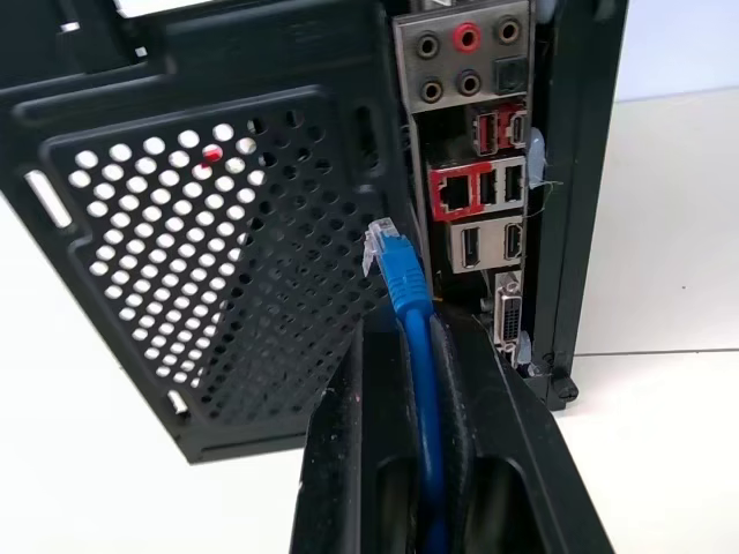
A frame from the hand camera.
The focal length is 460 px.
What's the distance between the spot at (306, 162) and the connector panel at (479, 173)? Reply in plain English.
Somewhere around 2.3 inches.
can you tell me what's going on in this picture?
a black gripper is holding a network cable with a clear plug near the ports of a black computer case.
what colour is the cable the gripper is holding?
the cable is blue.
What is the Euclidean distance between the spot at (487, 260) and the red-framed socket at (456, 191)? Reply in plain English.
I get 1.3 inches.
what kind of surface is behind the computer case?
a plain white surface
